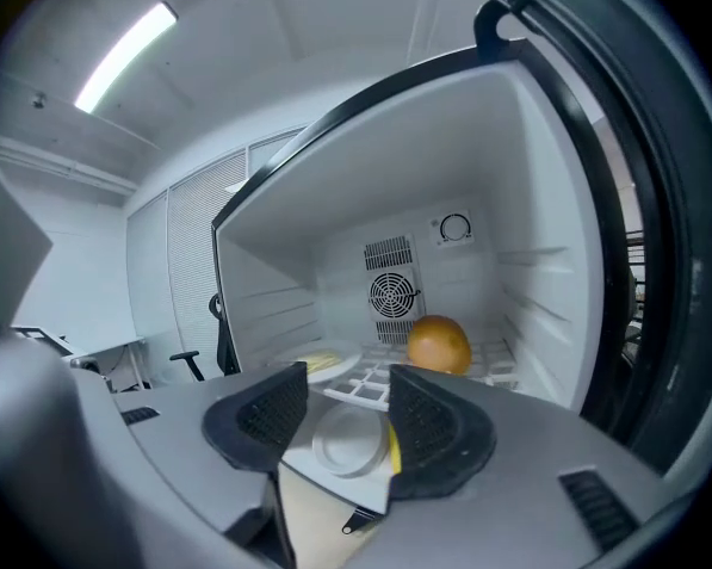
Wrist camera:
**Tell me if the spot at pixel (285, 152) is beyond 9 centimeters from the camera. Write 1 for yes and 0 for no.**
1

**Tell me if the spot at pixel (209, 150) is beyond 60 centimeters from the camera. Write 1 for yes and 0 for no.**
1

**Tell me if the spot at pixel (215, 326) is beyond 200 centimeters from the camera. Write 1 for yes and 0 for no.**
0

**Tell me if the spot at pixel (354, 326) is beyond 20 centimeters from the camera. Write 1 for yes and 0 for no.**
1

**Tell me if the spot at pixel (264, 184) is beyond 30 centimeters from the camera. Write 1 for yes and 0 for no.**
0

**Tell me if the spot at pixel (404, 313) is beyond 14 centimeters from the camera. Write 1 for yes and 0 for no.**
1

